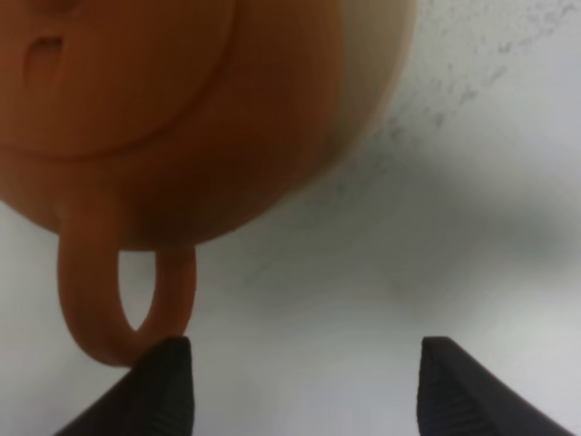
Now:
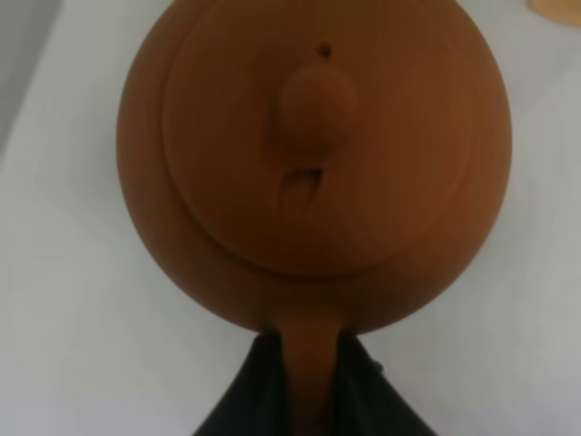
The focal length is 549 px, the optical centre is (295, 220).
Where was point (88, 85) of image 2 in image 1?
out of view
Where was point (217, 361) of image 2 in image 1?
out of view
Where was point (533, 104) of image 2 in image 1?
out of view
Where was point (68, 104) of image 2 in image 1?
out of view
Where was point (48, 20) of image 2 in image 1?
out of view
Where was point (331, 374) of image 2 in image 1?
on the gripper
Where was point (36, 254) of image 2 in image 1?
out of view
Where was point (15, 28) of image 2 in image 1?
out of view
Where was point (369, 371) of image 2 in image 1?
on the gripper
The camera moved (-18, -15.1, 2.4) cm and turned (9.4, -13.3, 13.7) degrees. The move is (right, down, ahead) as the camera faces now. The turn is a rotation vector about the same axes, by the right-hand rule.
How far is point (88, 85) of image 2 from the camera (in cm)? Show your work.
In image 1: out of view, so can't triangulate
Depth by eye: about 27.9 cm
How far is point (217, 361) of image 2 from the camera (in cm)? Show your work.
In image 1: out of view, so can't triangulate
Depth by eye: about 24.9 cm
